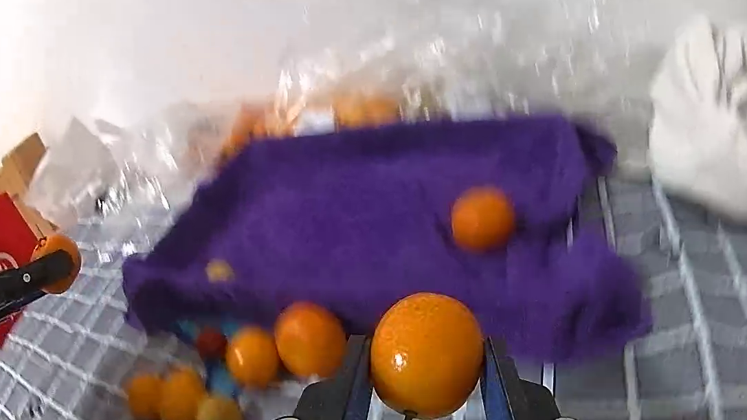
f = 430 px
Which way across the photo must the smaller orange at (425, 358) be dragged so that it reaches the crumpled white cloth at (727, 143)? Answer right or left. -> right
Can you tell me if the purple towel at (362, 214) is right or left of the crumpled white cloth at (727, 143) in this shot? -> left
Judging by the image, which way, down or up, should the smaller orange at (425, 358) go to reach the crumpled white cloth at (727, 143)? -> up
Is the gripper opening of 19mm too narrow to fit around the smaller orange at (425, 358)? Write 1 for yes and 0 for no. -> 1
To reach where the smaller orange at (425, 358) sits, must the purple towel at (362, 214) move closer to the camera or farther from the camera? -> closer
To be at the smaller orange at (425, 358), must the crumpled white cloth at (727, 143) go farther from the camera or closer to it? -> closer
